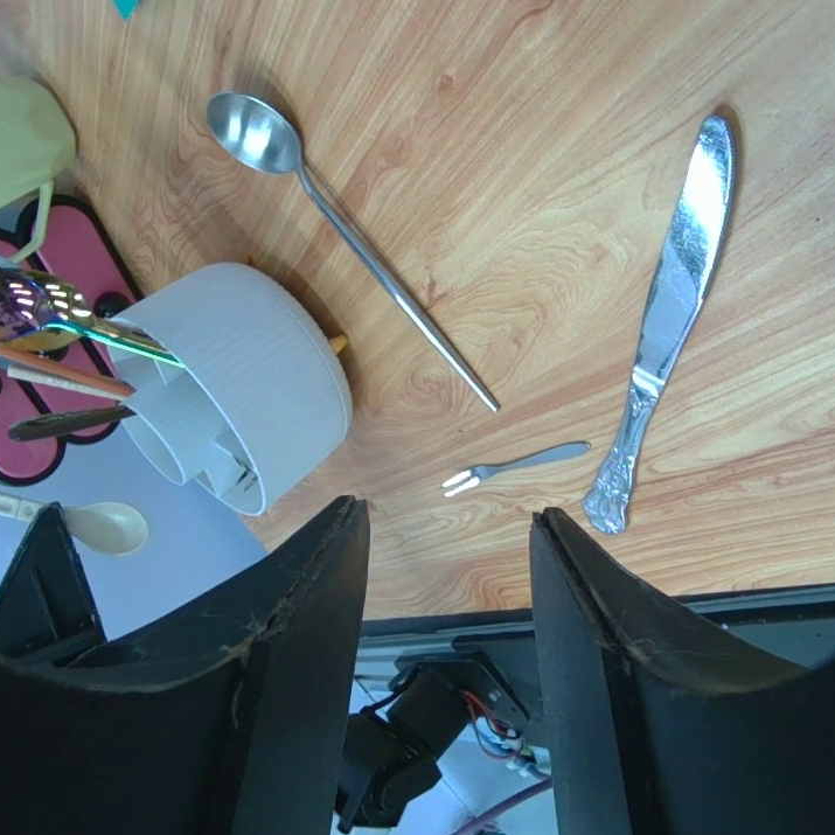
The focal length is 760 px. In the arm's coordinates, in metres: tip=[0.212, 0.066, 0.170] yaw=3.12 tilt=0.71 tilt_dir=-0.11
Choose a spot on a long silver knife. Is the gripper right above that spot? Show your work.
Long silver knife: at (700, 220)
Spot straight below the gripper: (786, 181)
Error right in the image ~ -0.022 m
Error up in the image ~ -0.020 m
Image right, in the arm's axes = (cos(yaw), sin(yaw)) = (cos(3.12), sin(3.12)) = (-1.000, 0.022)
Image up, in the arm's axes = (-sin(yaw), cos(yaw)) = (-0.022, -1.000)
Move = error right * image right + error up * image up = -0.022 * (-1.000, 0.022) + (-0.020) * (-0.022, -1.000) = (0.022, 0.020) m
Target = tip + move = (0.212, 0.066) + (0.022, 0.020) = (0.234, 0.086) m
Distance to move = sqrt(0.022**2 + 0.020**2) = 0.030 m
Lined up (within 0.02 m)? 0.030 >= 0.02, so no
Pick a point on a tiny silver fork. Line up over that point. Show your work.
Tiny silver fork: at (576, 447)
Spot straight below the gripper: (786, 181)
Error right in the image ~ -0.055 m
Error up in the image ~ -0.167 m
Image right, in the arm's axes = (cos(yaw), sin(yaw)) = (cos(3.12), sin(3.12)) = (-1.000, 0.022)
Image up, in the arm's axes = (-sin(yaw), cos(yaw)) = (-0.022, -1.000)
Move = error right * image right + error up * image up = -0.055 * (-1.000, 0.022) + (-0.167) * (-0.022, -1.000) = (0.059, 0.166) m
Target = tip + move = (0.212, 0.066) + (0.059, 0.166) = (0.271, 0.232) m
Distance to move = sqrt(0.059**2 + 0.166**2) = 0.176 m
Lined up to begin with (within 0.02 m)? 0.176 >= 0.02, so no
